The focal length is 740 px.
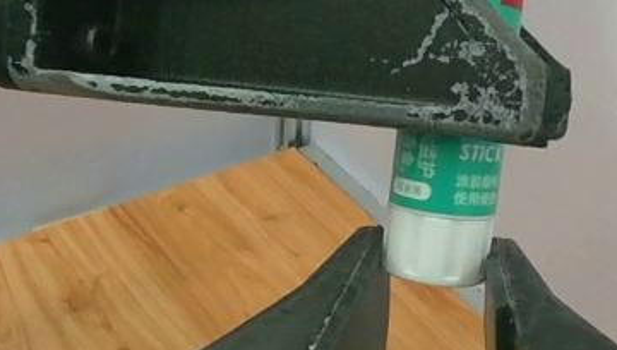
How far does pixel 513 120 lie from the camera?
0.11m

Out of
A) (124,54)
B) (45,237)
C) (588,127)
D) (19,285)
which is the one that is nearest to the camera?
(124,54)

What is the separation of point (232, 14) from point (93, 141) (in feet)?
2.28

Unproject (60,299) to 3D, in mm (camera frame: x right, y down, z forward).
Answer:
(-201, 104, 675)

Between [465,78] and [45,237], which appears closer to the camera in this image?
[465,78]

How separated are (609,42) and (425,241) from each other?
431 millimetres

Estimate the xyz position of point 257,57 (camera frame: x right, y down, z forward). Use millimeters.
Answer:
(-8, -19, 124)

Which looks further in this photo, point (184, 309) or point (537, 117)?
point (184, 309)

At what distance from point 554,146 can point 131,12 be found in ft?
1.62

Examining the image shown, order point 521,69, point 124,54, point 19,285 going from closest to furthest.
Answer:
point 521,69 → point 124,54 → point 19,285

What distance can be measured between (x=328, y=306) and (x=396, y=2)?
0.05 m

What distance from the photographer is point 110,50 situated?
13.3 cm

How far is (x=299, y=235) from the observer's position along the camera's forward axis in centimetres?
74.6

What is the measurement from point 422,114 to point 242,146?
787 mm

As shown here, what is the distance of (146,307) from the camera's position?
2.191ft

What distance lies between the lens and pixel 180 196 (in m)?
0.79

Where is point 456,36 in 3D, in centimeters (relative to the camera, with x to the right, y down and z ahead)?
(2.3, -2.1, 11.1)

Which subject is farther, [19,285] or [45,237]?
[45,237]

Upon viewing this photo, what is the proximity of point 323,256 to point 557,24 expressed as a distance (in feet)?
1.05

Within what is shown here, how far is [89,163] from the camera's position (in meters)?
0.80

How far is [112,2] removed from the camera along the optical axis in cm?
13.3

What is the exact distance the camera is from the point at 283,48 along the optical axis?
122mm

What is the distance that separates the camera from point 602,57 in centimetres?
50.3
